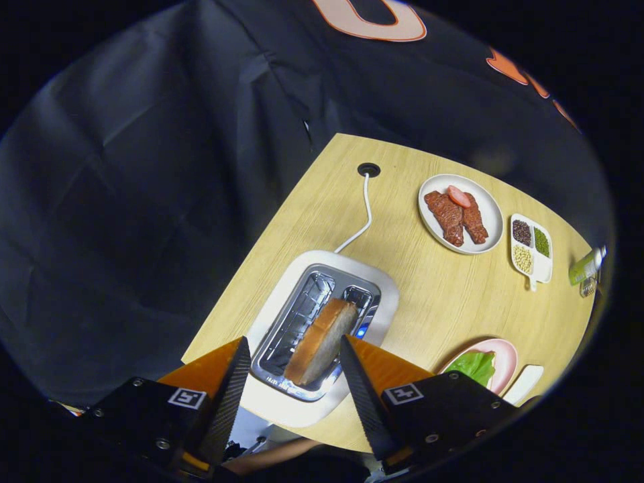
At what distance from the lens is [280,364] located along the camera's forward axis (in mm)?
190

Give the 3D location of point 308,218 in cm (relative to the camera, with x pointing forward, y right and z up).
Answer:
(46.7, -2.9, 5.7)

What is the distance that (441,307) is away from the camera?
1.082 ft

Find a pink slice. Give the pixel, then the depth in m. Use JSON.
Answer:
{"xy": [459, 196], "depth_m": 0.388}

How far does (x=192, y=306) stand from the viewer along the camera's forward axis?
2.418ft

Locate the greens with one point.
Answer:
(471, 365)

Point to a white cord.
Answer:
(369, 211)

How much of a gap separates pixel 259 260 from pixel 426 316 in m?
0.34

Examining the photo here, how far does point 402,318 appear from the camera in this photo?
0.34 meters

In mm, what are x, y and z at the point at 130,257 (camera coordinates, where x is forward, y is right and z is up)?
(467, -560, -50)

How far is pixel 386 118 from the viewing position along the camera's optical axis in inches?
24.38

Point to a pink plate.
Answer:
[503,362]

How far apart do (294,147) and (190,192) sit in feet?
1.53

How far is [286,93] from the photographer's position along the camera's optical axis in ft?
2.01

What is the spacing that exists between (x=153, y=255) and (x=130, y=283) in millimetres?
134

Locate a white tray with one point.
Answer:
(525,384)

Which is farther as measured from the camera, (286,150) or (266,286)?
(286,150)

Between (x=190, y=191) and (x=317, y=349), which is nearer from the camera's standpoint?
(x=317, y=349)

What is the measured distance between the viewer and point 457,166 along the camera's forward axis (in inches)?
18.78

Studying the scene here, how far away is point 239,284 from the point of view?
0.41 meters

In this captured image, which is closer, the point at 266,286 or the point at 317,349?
the point at 317,349

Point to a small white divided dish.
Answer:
[542,268]

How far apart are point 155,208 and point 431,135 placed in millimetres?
881
